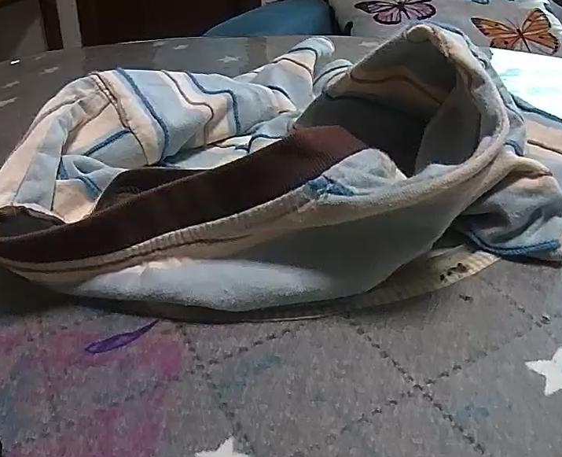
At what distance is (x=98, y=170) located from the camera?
29.4 centimetres

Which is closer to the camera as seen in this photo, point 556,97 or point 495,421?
point 495,421

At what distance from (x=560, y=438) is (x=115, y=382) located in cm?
15.7

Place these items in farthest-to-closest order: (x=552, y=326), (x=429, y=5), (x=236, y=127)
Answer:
(x=429, y=5)
(x=236, y=127)
(x=552, y=326)

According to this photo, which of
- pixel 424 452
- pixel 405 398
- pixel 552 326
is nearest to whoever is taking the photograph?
pixel 424 452

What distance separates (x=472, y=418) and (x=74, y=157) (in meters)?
0.232

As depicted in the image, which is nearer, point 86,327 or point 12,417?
point 12,417

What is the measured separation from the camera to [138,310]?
0.239 metres

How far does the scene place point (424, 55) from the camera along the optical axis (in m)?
0.222

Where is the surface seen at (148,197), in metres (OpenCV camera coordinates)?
(-0.051, -0.013, 0.224)

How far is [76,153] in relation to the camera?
0.304 meters

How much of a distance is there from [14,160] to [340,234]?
16.9cm

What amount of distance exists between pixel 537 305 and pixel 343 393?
0.094 m

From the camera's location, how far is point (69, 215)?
0.907 ft

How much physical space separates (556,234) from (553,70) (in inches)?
14.61

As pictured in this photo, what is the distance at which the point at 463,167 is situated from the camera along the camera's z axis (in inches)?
7.51

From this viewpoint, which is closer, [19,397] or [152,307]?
[19,397]

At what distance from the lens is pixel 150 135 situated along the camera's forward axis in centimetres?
33.4

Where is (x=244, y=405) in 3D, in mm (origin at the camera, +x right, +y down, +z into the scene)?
(-13, 59, 191)

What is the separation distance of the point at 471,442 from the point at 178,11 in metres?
2.483

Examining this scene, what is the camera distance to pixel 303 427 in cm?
18.0

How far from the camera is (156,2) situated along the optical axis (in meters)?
2.403

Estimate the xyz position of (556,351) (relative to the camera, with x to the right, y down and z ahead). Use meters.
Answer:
(0.103, 0.044, 0.199)
